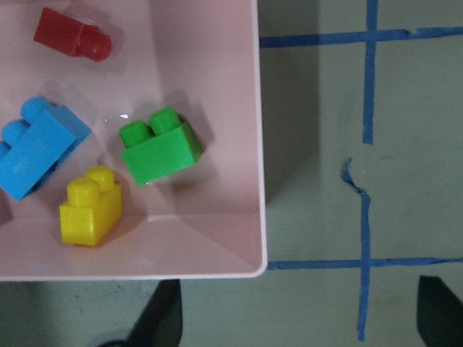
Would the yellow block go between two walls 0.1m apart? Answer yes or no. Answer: Yes.
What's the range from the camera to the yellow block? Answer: 0.356m.
